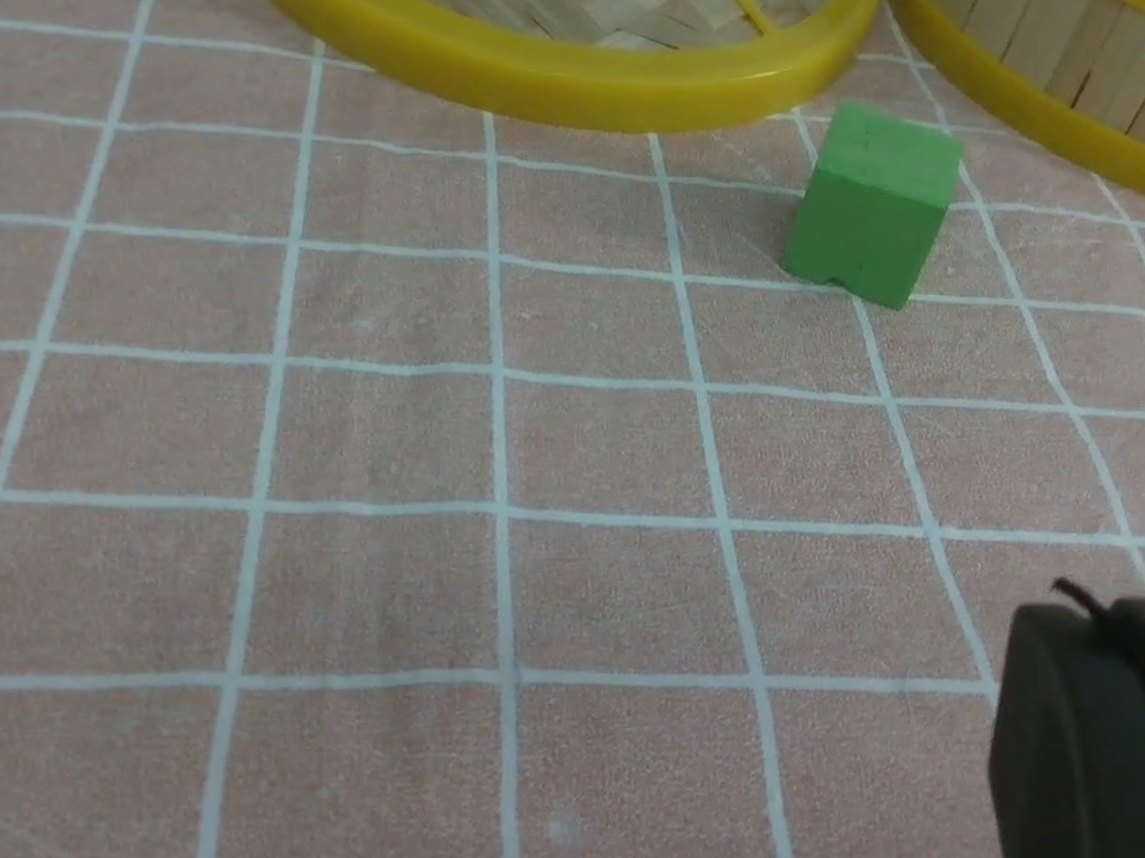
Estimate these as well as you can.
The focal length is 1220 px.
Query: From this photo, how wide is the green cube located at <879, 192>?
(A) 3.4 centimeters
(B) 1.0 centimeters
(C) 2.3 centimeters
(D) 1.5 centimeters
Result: (A) 3.4 centimeters
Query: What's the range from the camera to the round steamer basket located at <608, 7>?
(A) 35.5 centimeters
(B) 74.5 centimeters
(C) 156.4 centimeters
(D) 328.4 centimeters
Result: (A) 35.5 centimeters
